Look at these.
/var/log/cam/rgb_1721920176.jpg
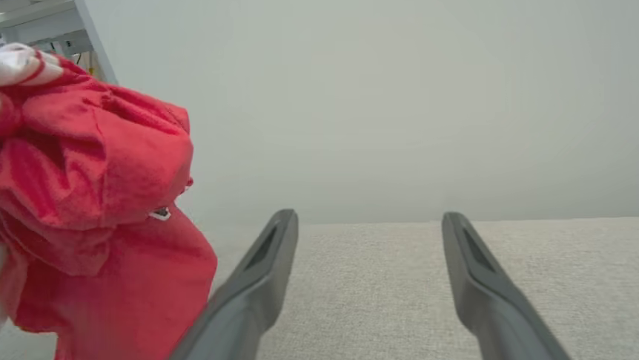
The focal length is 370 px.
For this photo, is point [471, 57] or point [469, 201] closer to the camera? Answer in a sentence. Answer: It looks like point [471, 57] is nearer.
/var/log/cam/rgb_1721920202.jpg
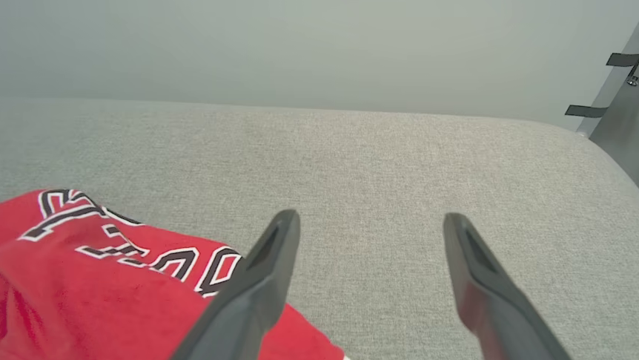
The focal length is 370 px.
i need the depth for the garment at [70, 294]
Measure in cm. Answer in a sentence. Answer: It's roughly 17.0 cm from the lens.
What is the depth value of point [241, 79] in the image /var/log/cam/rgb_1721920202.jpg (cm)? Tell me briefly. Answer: 58.4 cm from the camera.
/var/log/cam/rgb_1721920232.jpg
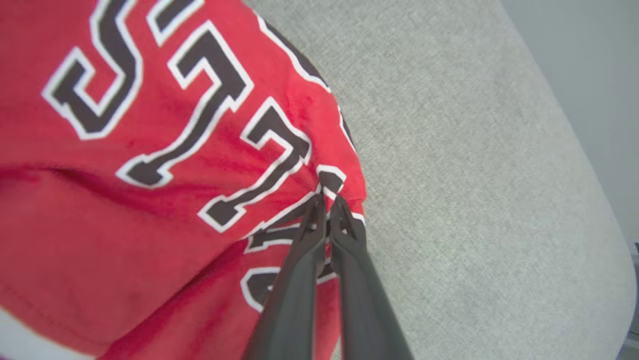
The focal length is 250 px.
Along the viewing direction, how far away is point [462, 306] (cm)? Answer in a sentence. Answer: It's 16.2 cm away.
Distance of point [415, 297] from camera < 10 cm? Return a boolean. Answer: false
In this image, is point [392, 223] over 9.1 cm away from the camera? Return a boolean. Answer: true
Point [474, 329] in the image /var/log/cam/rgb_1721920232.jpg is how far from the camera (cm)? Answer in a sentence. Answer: It's roughly 16.5 cm from the lens.
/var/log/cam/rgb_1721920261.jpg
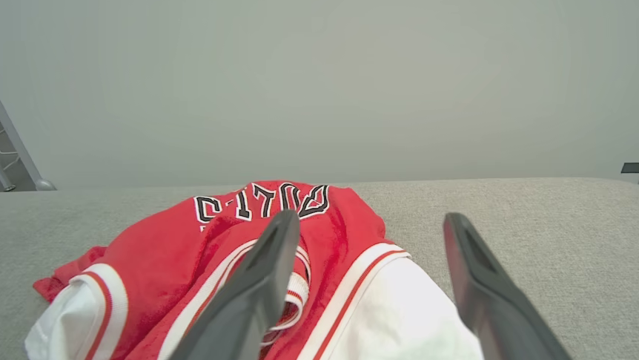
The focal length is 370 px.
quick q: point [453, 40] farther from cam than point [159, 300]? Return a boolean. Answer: true
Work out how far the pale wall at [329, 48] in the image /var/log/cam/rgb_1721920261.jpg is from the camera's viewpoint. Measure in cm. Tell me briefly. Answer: Roughly 53.2 cm.
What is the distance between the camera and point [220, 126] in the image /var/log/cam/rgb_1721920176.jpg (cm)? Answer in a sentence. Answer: I'd estimate 70.4 cm.
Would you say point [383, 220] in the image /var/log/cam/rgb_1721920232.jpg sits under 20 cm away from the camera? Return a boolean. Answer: true
